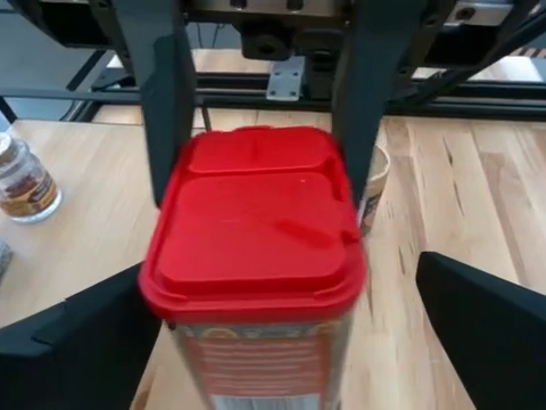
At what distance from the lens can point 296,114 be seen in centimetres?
57.9

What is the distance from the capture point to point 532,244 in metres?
0.417

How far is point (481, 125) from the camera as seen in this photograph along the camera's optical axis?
1.801 feet

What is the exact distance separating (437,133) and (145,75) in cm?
51.6

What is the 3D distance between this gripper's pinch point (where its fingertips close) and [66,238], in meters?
0.217

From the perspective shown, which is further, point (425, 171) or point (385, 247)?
point (425, 171)

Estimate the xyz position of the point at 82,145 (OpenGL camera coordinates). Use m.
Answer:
(-0.171, 0.053, -0.324)

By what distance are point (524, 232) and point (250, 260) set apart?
1.519 feet

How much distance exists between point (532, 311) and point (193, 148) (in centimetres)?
8.5

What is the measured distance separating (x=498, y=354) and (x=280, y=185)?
0.058 meters

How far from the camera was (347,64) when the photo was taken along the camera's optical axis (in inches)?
4.30

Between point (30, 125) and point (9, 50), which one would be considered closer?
point (30, 125)

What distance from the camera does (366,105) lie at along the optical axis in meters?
0.106

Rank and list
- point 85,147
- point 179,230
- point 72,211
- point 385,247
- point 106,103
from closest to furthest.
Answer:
point 179,230 < point 72,211 < point 85,147 < point 385,247 < point 106,103

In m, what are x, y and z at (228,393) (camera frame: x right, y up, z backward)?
(-0.012, -0.048, -0.093)

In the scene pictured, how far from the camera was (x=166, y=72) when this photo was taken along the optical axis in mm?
107

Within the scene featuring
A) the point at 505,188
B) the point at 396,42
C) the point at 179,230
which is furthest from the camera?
the point at 505,188

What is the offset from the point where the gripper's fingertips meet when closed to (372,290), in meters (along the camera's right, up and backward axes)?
(0.097, -0.070, -0.277)

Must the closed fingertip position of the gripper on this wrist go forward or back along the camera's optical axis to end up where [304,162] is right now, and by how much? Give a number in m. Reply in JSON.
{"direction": "back", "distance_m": 0.018}

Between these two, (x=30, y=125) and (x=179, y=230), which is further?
(x=30, y=125)

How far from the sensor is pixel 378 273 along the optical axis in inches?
15.72

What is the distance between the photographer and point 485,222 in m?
0.438

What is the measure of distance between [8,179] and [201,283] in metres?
0.238

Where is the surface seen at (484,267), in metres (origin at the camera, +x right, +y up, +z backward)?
(0.227, -0.067, -0.401)

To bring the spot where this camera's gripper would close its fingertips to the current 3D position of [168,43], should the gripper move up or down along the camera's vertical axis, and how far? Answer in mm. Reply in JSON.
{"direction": "up", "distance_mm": 68}

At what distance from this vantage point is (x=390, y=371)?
0.337m

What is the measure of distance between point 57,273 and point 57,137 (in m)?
0.151
